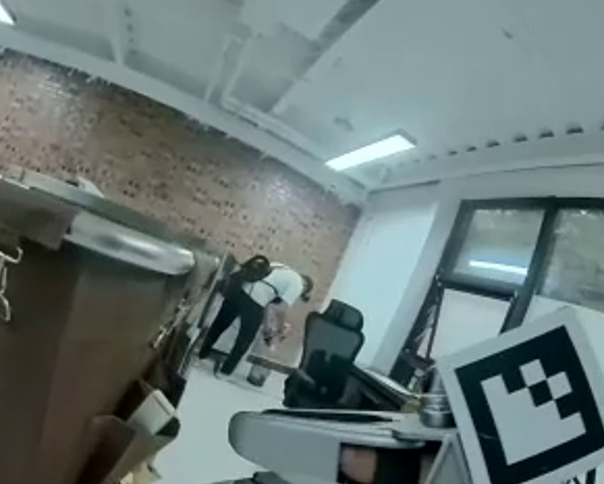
line length the surface at (285,248) to the surface at (57,163) (m): 2.75
the surface at (455,345) distance from viewpoint (m): 2.65
the surface at (304,246) camera distance (m): 3.80
estimated depth of the surface at (185,125) (m): 3.33
distance camera to the surface at (285,248) (m): 3.70
the surface at (42,354) vs the surface at (412,233) nearer: surface at (42,354)
distance from camera to the surface at (57,163) (m): 2.78
